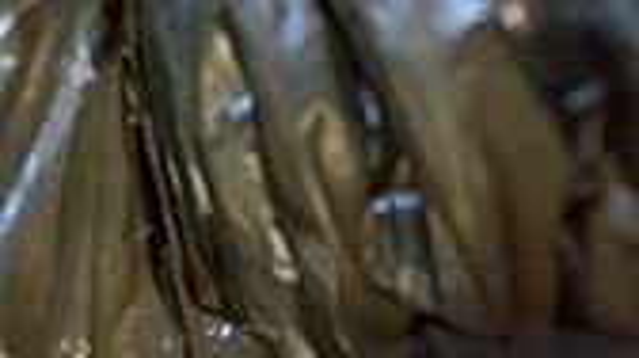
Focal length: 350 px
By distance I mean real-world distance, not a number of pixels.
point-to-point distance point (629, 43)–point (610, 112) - 19 millimeters
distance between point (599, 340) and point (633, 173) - 46 millimeters
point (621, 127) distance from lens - 94 millimeters
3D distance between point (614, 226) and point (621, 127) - 27 millimeters
